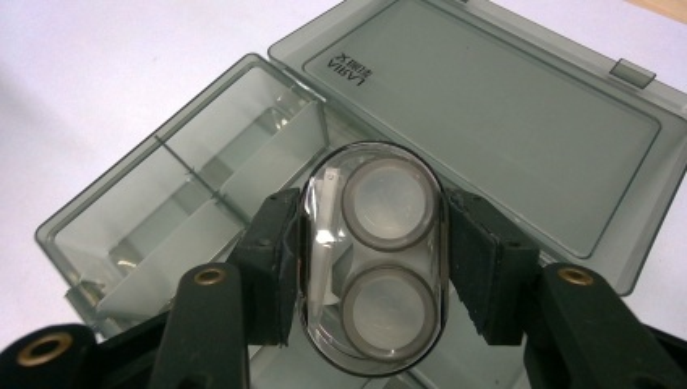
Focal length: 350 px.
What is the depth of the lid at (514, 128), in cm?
18.7
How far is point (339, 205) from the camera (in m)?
0.086
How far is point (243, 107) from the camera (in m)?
0.194
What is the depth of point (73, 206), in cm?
15.4
